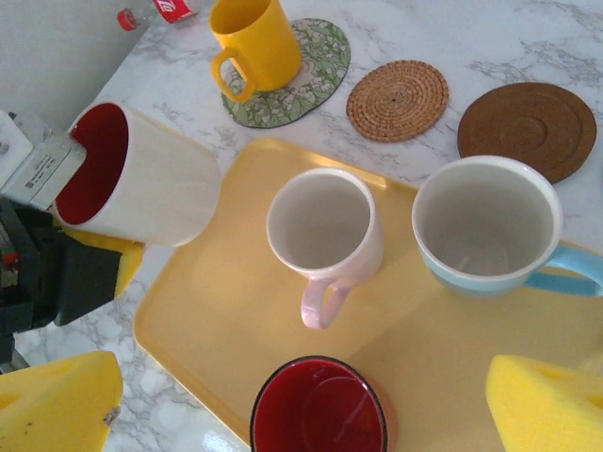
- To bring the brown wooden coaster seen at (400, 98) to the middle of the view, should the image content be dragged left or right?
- left
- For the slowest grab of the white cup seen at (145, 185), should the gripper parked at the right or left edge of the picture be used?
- right
